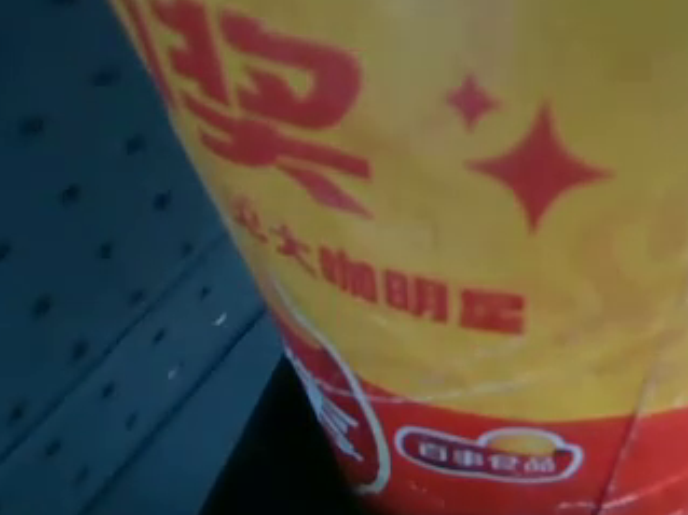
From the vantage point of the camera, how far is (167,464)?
0.934 ft

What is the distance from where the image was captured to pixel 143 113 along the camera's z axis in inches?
8.55

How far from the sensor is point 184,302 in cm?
27.3

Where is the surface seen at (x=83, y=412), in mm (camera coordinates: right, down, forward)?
(-86, 52, 251)

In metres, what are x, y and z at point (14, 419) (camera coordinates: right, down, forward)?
(-0.097, 0.049, 0.227)

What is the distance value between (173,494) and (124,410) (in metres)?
0.039

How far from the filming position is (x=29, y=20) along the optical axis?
0.175 meters

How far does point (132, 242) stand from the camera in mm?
237

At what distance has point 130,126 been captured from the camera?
21.4 cm

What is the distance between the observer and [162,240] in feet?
0.817

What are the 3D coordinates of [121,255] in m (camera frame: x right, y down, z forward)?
(-0.068, 0.000, 0.235)

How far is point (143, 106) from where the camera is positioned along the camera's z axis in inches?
8.48

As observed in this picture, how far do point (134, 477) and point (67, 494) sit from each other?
0.026 metres

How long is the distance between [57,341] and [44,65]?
8.6cm

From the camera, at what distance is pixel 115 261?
0.768 feet
